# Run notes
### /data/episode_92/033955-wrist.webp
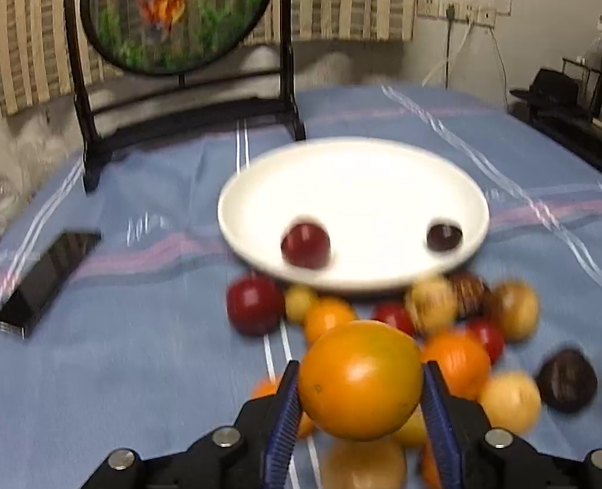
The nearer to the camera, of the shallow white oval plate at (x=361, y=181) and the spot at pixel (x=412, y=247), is the spot at pixel (x=412, y=247).
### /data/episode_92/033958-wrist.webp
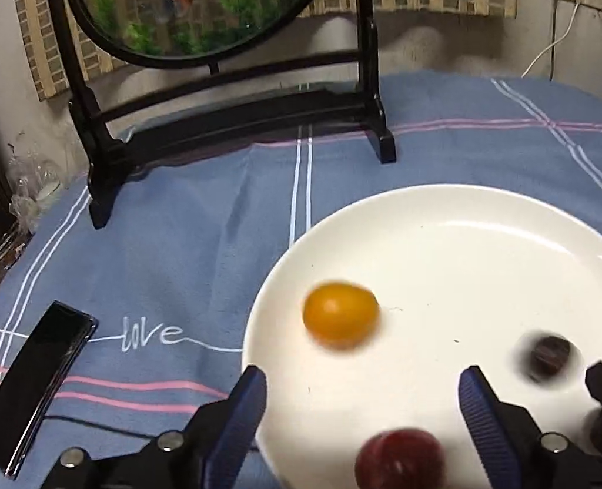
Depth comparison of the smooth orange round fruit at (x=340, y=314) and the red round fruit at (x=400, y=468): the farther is the smooth orange round fruit.
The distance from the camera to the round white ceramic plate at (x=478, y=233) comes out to 240 millimeters.
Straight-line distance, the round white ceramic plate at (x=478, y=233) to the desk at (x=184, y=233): 244 millimeters.
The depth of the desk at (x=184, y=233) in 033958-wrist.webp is 314 millimeters.
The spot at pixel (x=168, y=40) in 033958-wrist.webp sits 332 millimeters from the camera.
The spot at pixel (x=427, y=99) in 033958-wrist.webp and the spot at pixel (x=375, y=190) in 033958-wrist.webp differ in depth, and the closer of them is the spot at pixel (x=375, y=190) in 033958-wrist.webp.
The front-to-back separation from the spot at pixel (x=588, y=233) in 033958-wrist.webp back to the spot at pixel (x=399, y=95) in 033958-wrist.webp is 279 millimeters.
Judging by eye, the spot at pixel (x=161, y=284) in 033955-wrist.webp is 299 millimeters from the camera.
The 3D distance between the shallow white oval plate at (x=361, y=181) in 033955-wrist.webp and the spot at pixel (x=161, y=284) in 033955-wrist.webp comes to 241 millimeters.
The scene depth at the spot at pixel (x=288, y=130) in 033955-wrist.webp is 575 millimeters.
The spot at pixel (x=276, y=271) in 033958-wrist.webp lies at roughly 217 millimeters from the camera.
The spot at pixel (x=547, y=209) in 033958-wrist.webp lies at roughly 219 millimeters from the camera.
